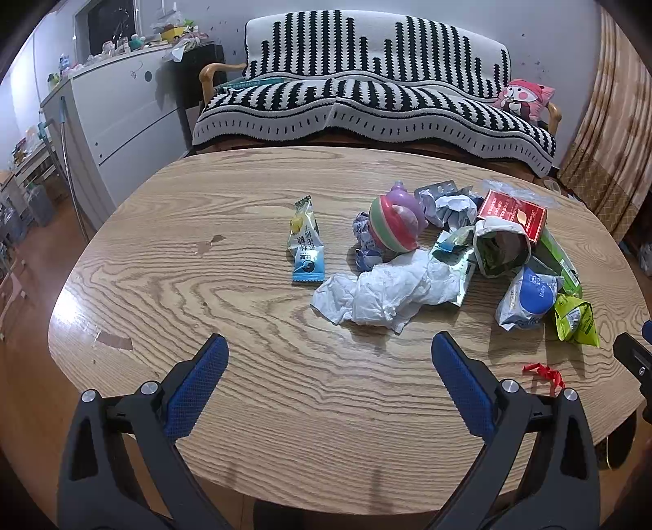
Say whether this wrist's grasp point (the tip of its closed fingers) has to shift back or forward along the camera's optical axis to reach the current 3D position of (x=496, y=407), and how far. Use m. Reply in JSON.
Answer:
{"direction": "back", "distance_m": 0.075}

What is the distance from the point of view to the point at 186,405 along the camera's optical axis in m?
0.066

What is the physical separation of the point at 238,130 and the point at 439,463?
1090 millimetres

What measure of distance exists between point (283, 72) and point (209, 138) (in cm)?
59.1

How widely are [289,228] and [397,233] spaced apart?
0.141m

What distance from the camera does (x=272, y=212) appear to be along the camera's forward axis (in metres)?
0.326

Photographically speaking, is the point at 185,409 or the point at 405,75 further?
the point at 405,75

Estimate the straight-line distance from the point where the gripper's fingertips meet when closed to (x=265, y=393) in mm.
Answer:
97

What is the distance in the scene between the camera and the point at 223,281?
9.93 inches

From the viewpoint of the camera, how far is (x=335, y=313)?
0.222 meters

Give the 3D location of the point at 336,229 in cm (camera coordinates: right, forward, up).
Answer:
(1.1, 30.2, 4.2)

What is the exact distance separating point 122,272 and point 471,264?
44.2cm

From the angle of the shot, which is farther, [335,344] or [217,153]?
[217,153]

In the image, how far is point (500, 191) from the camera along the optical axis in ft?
0.870

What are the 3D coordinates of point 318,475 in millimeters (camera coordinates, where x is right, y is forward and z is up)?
(-6, 134, -154)

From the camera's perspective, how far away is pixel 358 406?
0.171 m

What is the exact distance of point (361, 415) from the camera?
0.545 ft

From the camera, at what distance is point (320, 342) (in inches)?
8.20

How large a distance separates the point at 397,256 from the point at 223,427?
0.715 ft

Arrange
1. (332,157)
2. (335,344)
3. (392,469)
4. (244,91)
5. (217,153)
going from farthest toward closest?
(244,91) → (217,153) → (332,157) → (335,344) → (392,469)

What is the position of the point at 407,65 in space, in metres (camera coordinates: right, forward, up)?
(0.437, 0.985, 1.075)

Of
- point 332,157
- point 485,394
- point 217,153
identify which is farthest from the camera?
point 217,153

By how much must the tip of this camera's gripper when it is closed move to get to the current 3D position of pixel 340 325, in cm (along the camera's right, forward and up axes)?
(1.2, 8.8, -2.0)

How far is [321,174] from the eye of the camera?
1.280 feet

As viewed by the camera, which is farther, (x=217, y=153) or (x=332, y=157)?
(x=217, y=153)

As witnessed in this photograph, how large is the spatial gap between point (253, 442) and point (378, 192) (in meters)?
0.343

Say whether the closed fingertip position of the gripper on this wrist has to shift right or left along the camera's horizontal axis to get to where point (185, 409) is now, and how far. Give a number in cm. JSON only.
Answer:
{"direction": "left", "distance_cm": 4.8}
